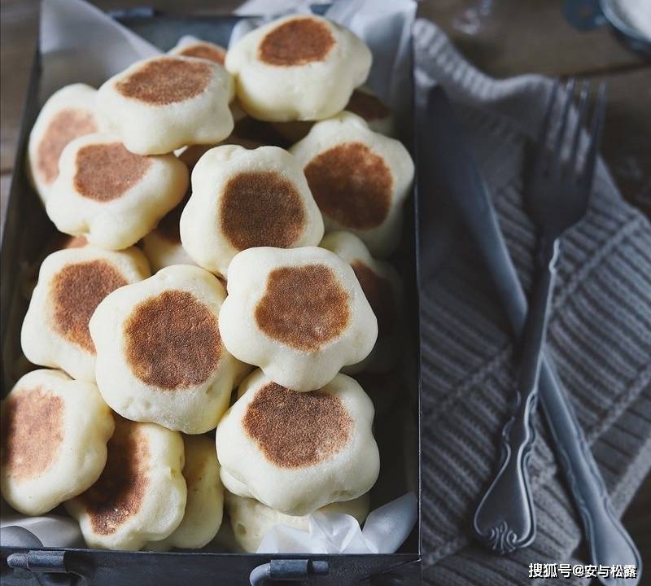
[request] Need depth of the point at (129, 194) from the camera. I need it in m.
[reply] 0.427
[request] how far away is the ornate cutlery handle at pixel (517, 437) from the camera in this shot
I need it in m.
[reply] 0.472
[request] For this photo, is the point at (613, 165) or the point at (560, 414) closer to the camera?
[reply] point at (560, 414)
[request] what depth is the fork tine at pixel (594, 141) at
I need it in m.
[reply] 0.530
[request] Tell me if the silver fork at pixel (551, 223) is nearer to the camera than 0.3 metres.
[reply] no
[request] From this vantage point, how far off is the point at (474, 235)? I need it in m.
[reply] 0.520
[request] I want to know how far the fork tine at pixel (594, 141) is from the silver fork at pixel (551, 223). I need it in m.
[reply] 0.040
